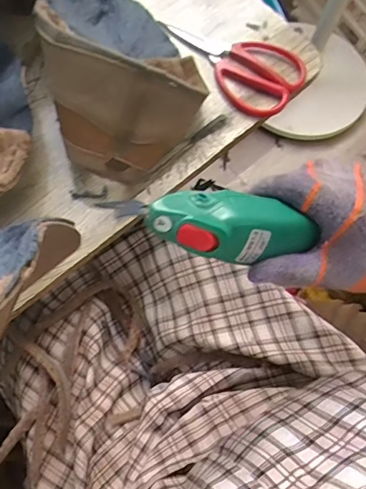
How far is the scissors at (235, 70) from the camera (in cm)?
56.2
